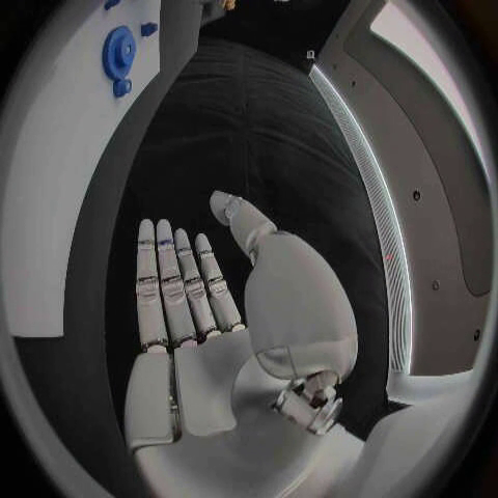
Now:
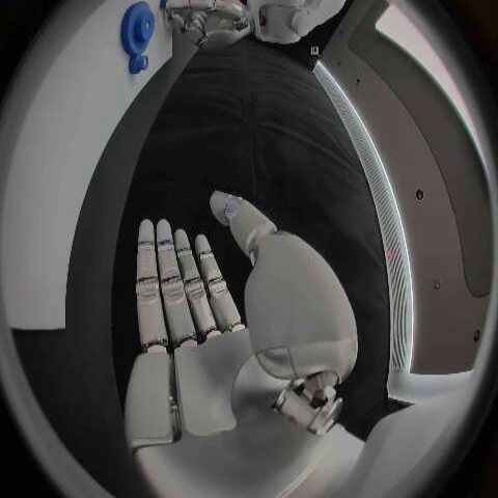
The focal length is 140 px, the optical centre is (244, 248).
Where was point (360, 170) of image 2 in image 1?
[357, 173]
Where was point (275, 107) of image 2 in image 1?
[271, 113]
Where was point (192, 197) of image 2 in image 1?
[188, 206]
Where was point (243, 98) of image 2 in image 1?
[239, 104]
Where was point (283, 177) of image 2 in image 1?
[279, 183]
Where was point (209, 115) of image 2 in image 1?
[205, 123]
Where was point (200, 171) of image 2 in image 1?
[196, 180]
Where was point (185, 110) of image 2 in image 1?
[181, 118]
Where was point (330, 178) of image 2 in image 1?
[326, 183]
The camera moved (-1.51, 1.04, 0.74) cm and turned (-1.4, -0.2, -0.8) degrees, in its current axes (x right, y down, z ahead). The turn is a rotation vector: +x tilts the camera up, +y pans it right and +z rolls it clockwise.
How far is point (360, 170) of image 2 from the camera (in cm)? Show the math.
Same point in image 1: (357, 173)
Lens distortion: too large to triangulate
Depth by eye ~ 111.1 cm
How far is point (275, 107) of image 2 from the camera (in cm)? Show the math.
Same point in image 1: (271, 113)
Lens distortion: too large to triangulate
Depth by eye ~ 87.6 cm
